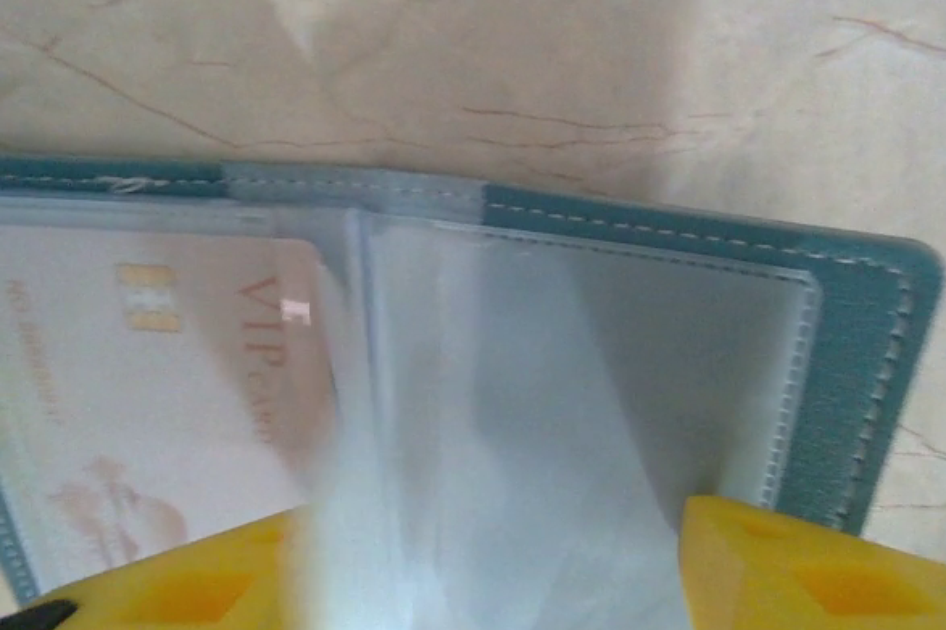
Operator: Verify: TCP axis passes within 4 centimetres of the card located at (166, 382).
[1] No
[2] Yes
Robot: [1]
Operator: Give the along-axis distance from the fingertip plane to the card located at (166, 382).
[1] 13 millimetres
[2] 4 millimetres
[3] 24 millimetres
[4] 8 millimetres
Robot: [3]
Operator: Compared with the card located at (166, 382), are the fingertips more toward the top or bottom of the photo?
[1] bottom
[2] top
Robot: [1]
